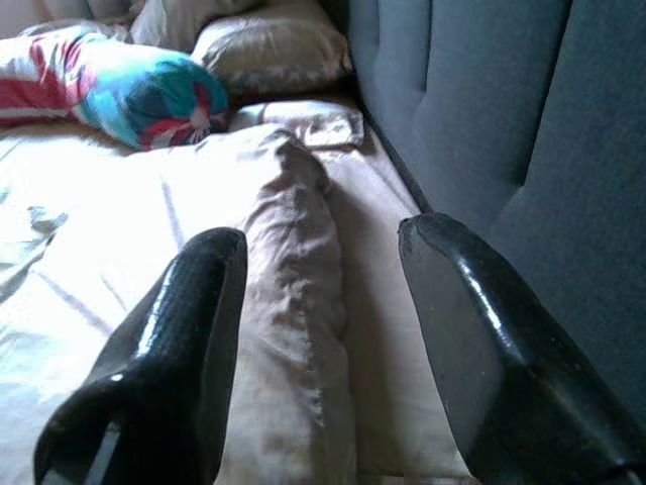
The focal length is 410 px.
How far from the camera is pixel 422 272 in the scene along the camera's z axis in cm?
8.9

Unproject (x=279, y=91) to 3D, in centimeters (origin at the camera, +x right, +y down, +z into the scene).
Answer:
(-10.5, -36.2, 96.5)

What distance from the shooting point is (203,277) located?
68 mm

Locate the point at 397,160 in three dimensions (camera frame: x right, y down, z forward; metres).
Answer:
(0.134, -0.147, 0.726)

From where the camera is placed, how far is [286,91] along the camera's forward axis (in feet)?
3.178

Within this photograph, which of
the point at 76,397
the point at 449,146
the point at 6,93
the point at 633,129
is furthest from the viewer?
the point at 6,93

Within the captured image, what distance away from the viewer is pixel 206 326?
6.1cm

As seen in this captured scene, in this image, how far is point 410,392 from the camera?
0.411 m

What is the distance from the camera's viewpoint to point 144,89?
0.746m

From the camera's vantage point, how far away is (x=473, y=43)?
0.385 m

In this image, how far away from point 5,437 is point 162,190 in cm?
33.8

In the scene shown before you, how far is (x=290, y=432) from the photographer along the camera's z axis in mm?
263

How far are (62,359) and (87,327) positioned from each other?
3.3 cm

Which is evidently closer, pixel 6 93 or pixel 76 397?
pixel 76 397

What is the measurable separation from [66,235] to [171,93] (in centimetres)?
36.1

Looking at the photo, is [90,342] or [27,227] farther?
[27,227]

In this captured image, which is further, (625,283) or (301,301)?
(301,301)

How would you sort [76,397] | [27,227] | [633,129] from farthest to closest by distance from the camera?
[27,227] > [633,129] > [76,397]

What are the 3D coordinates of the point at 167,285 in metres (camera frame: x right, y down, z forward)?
(-0.025, 0.007, 0.066)

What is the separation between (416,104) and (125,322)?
584mm

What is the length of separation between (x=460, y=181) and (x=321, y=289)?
0.210m

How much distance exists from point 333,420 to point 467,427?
0.251 meters

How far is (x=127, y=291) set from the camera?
397 mm
